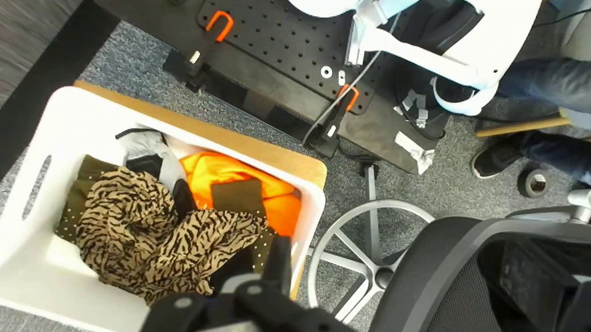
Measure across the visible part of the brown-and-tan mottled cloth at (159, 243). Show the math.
Actual size ≈ 22.0 cm
Endpoints: (83, 213), (219, 267)
Size in the image = √((219 - 83)² + (267 - 213)²) = 146 px
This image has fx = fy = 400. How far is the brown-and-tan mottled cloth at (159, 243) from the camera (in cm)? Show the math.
Depth = focal length · actual size / size in the image = 400 · 22.0 / 146 = 60.3 cm
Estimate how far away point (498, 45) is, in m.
0.51
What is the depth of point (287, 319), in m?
0.10
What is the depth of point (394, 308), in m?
0.74
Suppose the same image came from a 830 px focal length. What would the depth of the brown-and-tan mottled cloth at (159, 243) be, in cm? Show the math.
Depth = focal length · actual size / size in the image = 830 · 22.0 / 146 = 125.1 cm
